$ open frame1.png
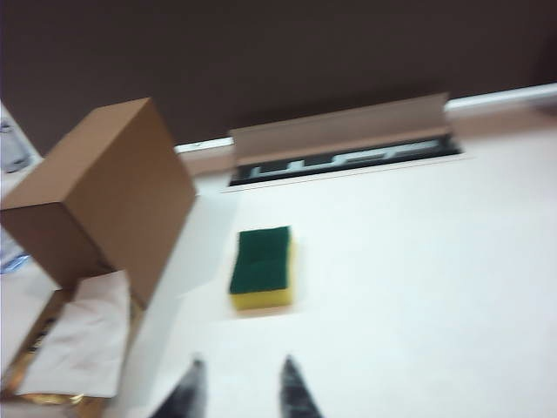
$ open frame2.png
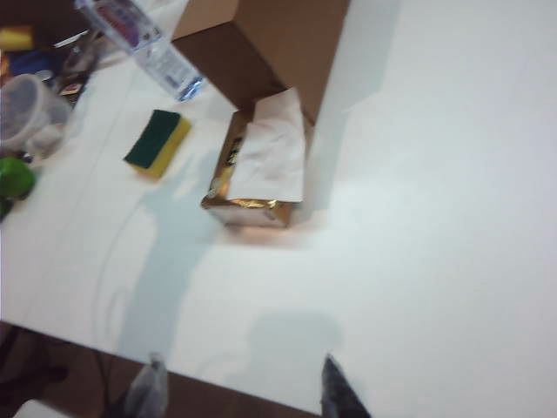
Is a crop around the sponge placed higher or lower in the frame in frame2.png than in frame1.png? Higher
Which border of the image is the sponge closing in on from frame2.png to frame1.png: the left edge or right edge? Right edge
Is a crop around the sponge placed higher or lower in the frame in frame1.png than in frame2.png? Lower
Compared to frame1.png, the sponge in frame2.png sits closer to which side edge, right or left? Left
